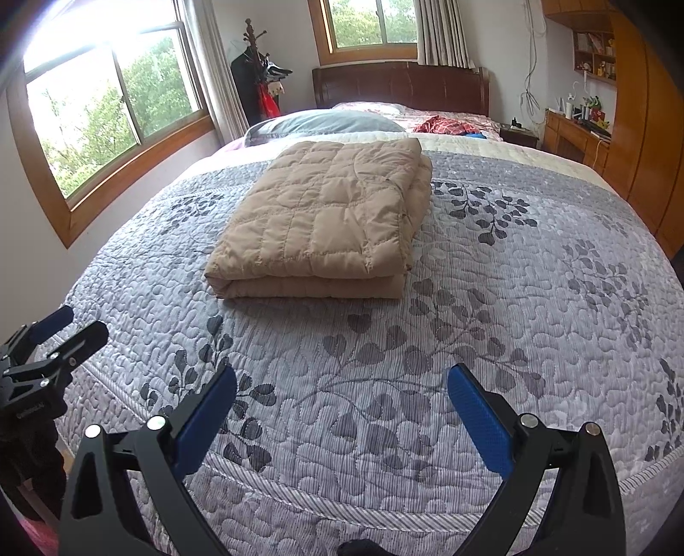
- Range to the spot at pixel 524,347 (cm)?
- 21.7 centimetres
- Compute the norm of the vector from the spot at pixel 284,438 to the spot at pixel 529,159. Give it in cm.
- 79.1 centimetres
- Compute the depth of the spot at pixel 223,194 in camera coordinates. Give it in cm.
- 55.3 centimetres
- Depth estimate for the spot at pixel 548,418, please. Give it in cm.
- 16.3 centimetres
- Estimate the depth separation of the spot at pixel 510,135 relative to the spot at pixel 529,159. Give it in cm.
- 141.3 centimetres
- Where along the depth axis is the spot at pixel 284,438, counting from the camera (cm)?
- 20.3 centimetres
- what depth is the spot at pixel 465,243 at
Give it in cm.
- 32.7 centimetres
